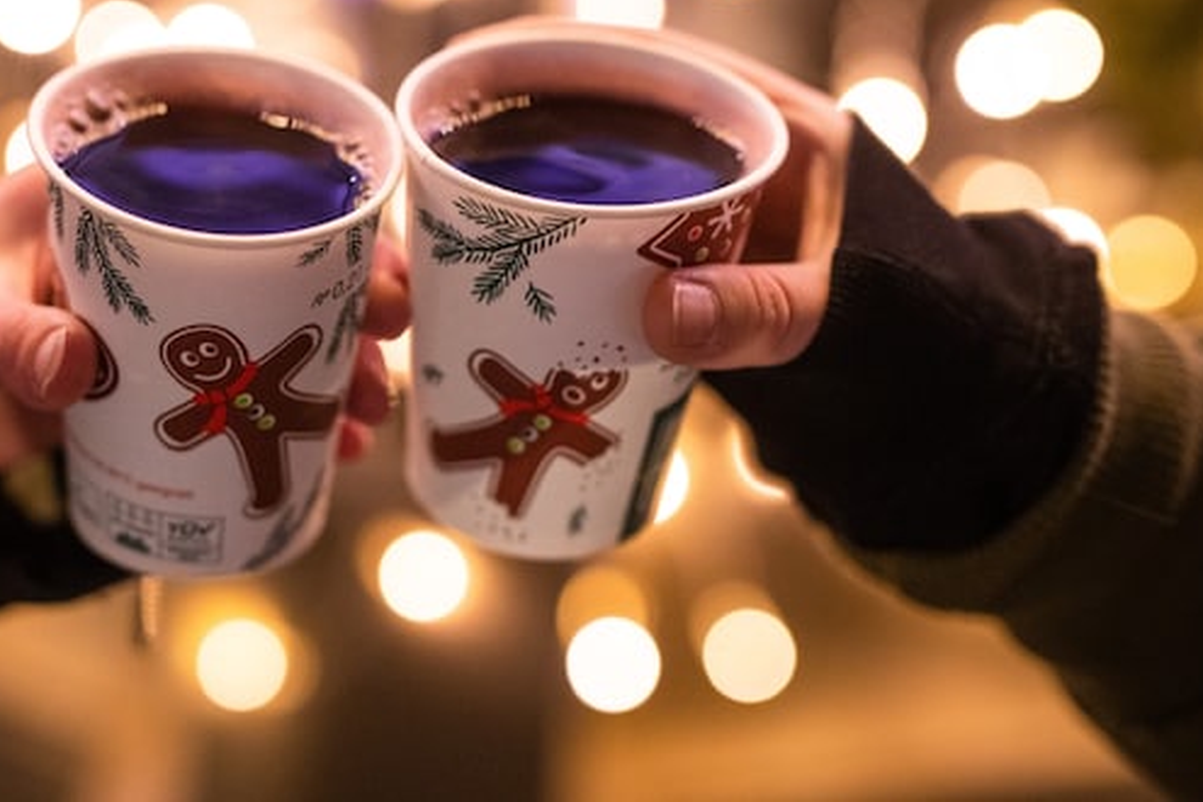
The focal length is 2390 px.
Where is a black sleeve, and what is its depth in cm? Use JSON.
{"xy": [929, 368], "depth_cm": 50.4}
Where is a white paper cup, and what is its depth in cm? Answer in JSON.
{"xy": [555, 295], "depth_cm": 46.9}
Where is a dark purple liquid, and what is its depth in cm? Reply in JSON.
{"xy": [589, 151], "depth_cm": 49.8}
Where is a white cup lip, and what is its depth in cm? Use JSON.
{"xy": [603, 44], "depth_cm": 50.5}
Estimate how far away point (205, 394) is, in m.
0.473
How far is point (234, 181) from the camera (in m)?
0.481
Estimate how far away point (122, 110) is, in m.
0.494
